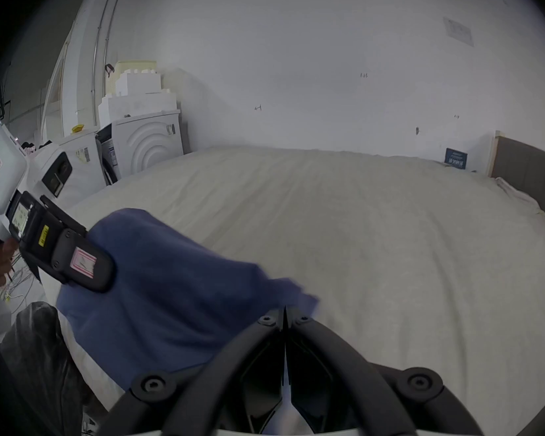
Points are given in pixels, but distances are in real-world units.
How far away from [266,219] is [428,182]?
1.778 ft

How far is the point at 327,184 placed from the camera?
435 mm

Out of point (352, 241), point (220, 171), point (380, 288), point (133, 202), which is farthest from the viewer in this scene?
point (220, 171)

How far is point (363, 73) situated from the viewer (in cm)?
75.8

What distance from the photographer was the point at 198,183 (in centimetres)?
50.8

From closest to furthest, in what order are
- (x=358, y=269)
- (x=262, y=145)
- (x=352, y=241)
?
(x=358, y=269)
(x=352, y=241)
(x=262, y=145)

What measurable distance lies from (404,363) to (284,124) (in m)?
1.196

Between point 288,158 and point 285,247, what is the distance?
556mm

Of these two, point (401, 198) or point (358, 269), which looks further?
point (401, 198)

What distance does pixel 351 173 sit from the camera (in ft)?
1.696

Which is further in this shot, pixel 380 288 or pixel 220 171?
pixel 220 171

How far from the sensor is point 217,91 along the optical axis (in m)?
1.095

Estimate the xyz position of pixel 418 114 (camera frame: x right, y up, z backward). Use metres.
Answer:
(0.810, 0.608, -0.742)

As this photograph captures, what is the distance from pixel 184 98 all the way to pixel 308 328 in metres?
1.656

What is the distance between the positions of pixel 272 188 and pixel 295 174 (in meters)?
0.124

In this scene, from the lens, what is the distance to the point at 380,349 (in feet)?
0.380

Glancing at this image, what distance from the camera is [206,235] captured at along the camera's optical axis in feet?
0.928

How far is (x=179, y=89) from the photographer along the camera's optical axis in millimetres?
1165

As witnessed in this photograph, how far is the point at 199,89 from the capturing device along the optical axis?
112.3cm

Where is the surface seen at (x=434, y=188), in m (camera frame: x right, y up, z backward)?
(0.472, 0.094, -0.409)

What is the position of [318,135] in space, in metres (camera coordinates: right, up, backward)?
(0.267, 0.493, -1.027)

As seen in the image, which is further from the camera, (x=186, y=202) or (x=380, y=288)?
(x=186, y=202)

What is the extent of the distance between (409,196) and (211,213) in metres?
0.440
